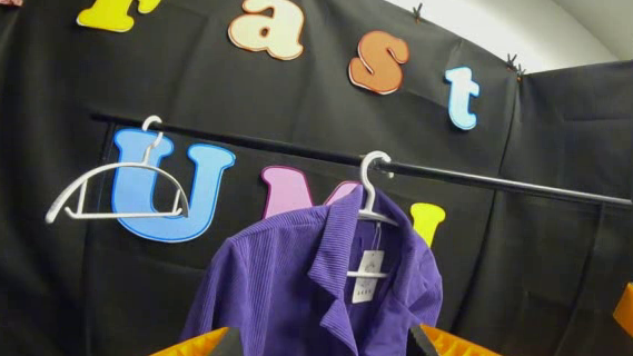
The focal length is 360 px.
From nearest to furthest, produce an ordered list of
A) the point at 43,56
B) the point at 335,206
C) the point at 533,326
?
the point at 335,206 < the point at 43,56 < the point at 533,326

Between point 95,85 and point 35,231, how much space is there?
0.493m

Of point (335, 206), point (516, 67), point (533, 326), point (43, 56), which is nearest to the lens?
point (335, 206)

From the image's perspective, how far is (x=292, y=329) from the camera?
41.5 centimetres

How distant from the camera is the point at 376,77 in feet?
3.563

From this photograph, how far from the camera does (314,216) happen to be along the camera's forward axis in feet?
1.422

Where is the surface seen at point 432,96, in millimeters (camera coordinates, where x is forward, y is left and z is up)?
(1152, -399, 319)

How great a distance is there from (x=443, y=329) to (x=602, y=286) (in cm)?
60.2

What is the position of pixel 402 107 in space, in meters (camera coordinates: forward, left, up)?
(1.120, -0.280, 0.262)

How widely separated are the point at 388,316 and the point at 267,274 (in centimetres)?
20.5

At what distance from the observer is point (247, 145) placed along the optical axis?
0.524 m

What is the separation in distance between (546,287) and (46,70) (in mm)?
1766

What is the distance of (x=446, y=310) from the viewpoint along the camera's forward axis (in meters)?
1.152

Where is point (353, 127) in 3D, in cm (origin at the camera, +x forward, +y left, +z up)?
(106.7, -11.2, 17.5)

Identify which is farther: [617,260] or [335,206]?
[617,260]

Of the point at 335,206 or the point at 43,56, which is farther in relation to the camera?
the point at 43,56

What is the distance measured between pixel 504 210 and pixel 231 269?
116.9 cm

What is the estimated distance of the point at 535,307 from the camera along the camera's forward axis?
3.296 feet

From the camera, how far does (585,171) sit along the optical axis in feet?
3.202

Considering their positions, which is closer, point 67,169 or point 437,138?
point 67,169

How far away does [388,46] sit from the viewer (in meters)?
1.096

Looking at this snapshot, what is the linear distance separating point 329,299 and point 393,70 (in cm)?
92.9

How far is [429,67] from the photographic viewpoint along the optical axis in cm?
114.9
